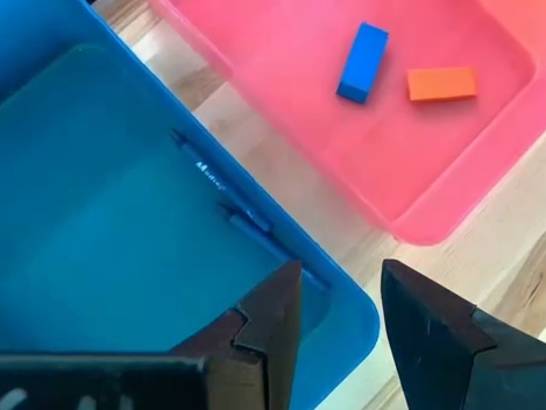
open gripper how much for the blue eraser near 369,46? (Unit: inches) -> Close to 0.8in.
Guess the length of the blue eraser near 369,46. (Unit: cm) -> 5.0cm.
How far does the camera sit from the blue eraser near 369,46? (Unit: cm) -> I'd estimate 24.4cm.
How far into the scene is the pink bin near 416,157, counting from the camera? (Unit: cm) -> It's about 25.1cm away.
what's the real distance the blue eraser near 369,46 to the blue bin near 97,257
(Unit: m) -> Approximately 0.217m.
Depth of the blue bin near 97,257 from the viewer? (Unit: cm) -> It's 22.9cm away.
